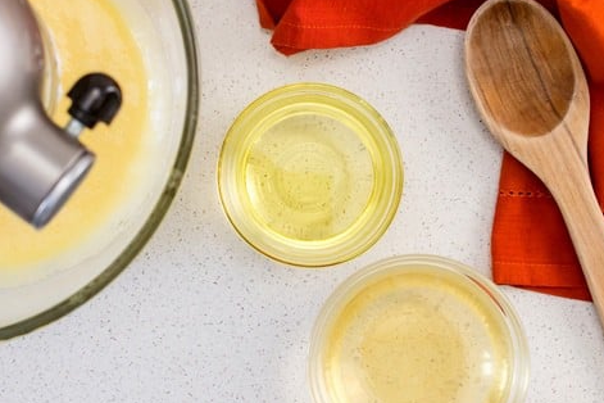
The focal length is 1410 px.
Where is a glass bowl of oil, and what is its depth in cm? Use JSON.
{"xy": [417, 366], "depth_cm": 71.2}
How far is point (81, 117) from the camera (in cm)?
53.9
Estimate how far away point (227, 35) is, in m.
0.706
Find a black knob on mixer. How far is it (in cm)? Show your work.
Location: (94, 99)
Edge pixels: (76, 120), (113, 80)
Span in the image = √((113 - 76)² + (120 - 80)²) = 54 px
True span ≈ 2.1 cm
Depth = focal length · true span / span in the image = 1410 · 2.1 / 54 = 54.8 cm
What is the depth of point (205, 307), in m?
0.698
